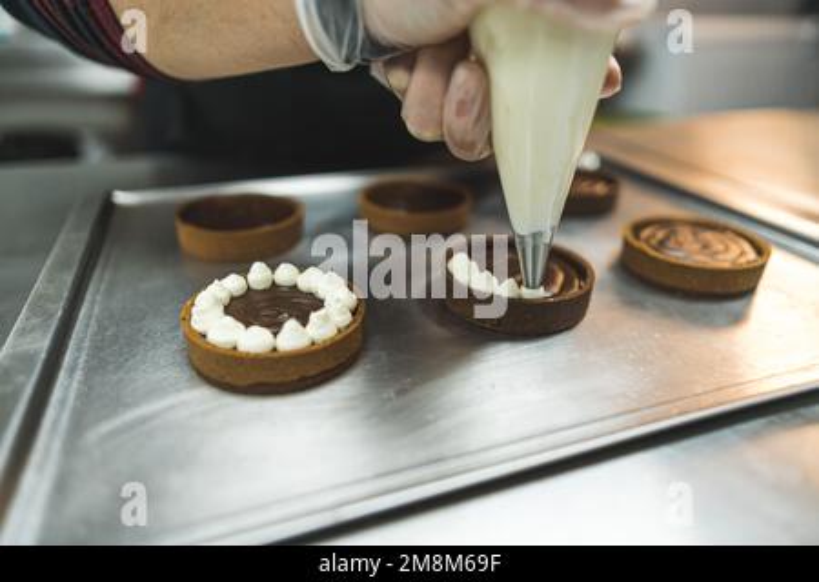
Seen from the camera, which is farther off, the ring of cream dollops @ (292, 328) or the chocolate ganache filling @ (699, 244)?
The chocolate ganache filling
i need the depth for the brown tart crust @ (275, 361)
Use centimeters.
Approx. 46.3 centimeters
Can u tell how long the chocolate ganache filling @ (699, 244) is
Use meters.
Approx. 0.068 meters
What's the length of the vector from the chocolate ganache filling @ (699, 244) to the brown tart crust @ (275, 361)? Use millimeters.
Approx. 263 millimeters
